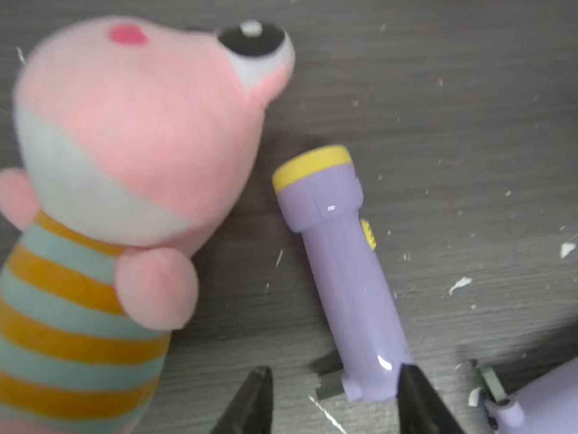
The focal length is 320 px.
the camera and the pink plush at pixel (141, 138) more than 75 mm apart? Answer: yes
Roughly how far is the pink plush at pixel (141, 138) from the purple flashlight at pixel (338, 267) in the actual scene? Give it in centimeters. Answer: approx. 9.9 cm
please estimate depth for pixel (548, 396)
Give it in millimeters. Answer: approx. 145 mm
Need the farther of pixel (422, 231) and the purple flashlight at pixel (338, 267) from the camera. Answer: pixel (422, 231)
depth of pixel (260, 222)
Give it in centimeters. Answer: approx. 19.7 cm
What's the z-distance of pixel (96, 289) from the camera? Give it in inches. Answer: approx. 5.1 in
